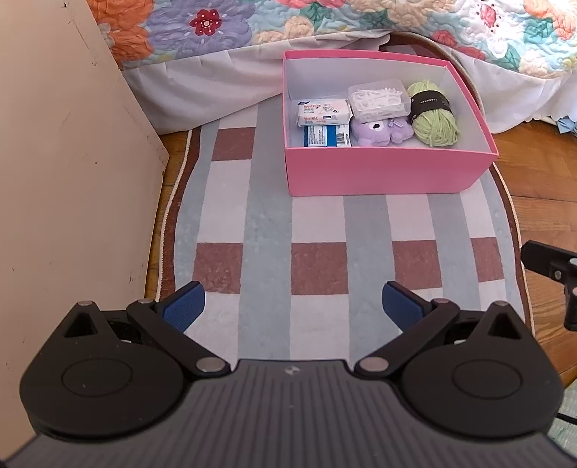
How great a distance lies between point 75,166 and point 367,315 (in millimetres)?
366

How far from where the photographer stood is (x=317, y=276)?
1.130 feet

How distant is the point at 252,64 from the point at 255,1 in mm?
110

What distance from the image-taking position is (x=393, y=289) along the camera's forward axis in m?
0.122

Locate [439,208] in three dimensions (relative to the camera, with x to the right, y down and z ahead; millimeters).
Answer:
(226, -35, 371)

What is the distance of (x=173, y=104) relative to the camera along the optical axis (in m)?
0.391

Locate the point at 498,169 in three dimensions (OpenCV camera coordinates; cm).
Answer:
(39.4, -11.5, 39.9)

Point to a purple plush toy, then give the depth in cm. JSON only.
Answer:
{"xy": [381, 131], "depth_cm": 38.0}

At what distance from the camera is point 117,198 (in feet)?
0.946

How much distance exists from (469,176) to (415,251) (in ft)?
0.440

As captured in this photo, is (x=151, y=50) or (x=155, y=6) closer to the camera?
(x=155, y=6)

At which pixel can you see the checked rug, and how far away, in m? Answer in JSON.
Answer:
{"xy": [273, 220], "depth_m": 0.375}

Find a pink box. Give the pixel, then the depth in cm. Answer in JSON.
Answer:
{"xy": [381, 172], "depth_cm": 32.5}

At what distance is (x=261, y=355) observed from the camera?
311 millimetres

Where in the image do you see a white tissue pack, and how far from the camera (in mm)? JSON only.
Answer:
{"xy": [322, 111], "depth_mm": 387}

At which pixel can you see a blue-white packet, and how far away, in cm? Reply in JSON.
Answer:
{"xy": [327, 135], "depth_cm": 39.3}

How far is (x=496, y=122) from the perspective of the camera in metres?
0.408

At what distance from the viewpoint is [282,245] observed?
14.23 inches

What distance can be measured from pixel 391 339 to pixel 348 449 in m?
0.310

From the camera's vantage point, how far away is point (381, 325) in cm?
31.7

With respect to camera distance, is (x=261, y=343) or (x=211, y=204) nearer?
(x=261, y=343)

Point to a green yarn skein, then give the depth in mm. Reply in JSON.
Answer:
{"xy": [435, 120], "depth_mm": 355}

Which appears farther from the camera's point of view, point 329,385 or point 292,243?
point 292,243
